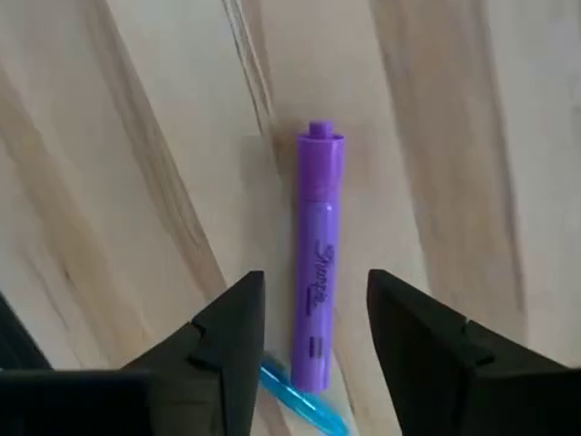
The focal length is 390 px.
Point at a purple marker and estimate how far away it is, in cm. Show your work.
Pixel: (317, 262)
Opposite edges: (296, 257), (337, 258)
Size in pixels = sqrt((337 - 296)^2 + (258 - 257)^2) = 41 px
Physical size ≈ 1.7 cm
Depth = focal length * physical size / size in pixels = 390 * 1.7 / 41 = 16.2 cm
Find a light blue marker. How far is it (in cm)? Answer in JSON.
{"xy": [300, 400], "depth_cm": 19.0}
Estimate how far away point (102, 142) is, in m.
0.149
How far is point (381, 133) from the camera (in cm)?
15.6
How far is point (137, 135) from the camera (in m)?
0.150
